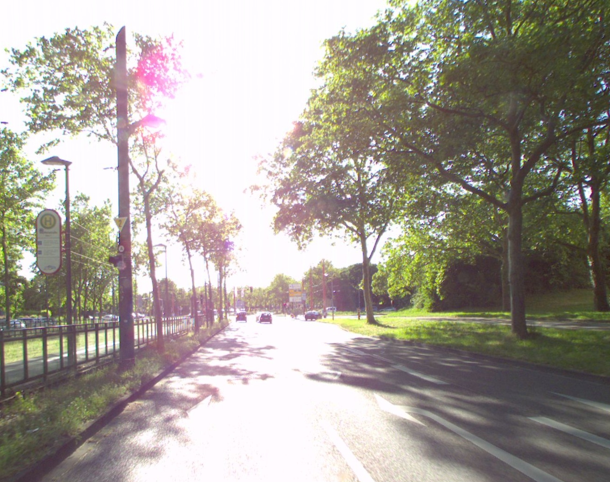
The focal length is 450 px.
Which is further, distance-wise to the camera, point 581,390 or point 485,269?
point 485,269

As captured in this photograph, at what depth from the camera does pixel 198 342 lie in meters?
18.7

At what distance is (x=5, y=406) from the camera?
5.42 metres

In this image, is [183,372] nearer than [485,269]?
Yes

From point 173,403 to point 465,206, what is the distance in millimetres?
31497

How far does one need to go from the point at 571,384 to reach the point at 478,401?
3.04 metres

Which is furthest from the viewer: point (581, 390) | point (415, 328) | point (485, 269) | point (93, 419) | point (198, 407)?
point (485, 269)

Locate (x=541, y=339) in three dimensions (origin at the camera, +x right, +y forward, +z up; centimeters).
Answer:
(752, 1565, -323)

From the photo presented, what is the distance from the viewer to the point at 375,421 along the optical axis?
6218 millimetres

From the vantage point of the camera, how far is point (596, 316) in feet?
76.4

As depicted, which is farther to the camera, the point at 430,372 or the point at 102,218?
the point at 102,218

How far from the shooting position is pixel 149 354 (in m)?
13.1

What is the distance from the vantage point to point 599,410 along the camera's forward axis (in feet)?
23.3

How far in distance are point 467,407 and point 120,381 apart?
6146 millimetres

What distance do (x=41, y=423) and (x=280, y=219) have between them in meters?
27.5

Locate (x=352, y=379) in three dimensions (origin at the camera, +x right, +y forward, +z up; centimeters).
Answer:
(101, 990, -303)

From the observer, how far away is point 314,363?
12.7 metres

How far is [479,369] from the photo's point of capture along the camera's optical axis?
11.7 m

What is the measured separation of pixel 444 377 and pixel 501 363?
3526 millimetres

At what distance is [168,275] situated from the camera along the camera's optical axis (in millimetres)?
21429

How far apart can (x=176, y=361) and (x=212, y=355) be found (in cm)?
304

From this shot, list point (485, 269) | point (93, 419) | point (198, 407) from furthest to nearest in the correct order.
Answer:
point (485, 269) → point (198, 407) → point (93, 419)

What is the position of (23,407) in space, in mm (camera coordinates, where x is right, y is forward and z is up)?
(-3781, 5328, -2172)
